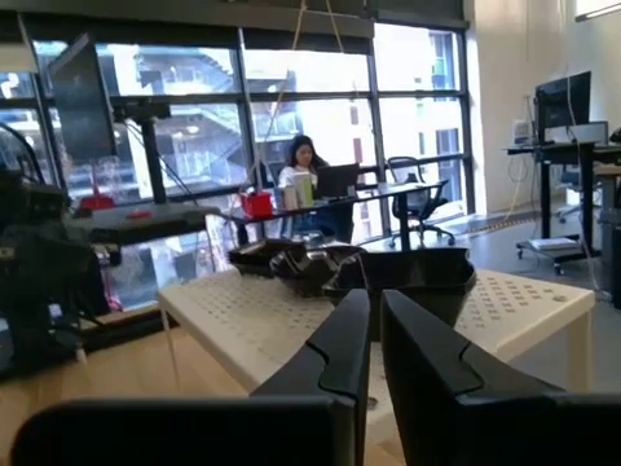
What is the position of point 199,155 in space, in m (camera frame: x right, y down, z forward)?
(-0.927, -0.651, 3.597)

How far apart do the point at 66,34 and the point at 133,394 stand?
3259 millimetres

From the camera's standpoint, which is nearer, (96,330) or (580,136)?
(96,330)

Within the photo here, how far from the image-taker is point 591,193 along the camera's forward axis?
3.132m

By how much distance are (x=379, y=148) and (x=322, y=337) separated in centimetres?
438.9

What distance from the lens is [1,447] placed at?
47.2 cm

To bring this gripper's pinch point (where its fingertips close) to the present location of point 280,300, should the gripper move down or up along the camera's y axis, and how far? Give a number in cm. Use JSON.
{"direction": "down", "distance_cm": 4.0}

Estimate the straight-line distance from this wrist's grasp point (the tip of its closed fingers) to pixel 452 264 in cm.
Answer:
19.3

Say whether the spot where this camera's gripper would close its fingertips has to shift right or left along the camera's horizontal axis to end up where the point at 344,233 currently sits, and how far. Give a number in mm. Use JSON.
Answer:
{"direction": "right", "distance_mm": 249}

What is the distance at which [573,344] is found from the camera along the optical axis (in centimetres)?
29.5

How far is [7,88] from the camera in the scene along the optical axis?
278.9cm

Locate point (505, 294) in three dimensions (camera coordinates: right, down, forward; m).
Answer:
(0.145, 0.046, 0.300)

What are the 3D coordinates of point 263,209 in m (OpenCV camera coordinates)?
(-0.296, -0.153, 2.699)

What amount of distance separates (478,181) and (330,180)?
2.466m

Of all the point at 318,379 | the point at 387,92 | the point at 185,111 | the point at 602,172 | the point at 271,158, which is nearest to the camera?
the point at 318,379

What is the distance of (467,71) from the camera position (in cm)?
459.5

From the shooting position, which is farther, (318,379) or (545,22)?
(545,22)

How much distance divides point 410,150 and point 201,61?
90.10 inches

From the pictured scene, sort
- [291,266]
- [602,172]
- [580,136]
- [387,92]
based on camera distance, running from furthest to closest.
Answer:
[387,92]
[580,136]
[602,172]
[291,266]

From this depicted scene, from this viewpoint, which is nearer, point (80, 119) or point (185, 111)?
point (80, 119)

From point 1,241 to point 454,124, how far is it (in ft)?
15.862

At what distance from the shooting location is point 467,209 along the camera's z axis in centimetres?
489.2

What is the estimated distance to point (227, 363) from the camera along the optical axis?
0.271 m

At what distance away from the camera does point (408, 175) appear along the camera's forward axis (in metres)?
4.283

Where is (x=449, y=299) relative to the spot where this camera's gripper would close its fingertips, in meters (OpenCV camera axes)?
(0.059, 0.018, 0.119)

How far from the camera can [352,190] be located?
3.074 m

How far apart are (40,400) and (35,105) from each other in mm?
2932
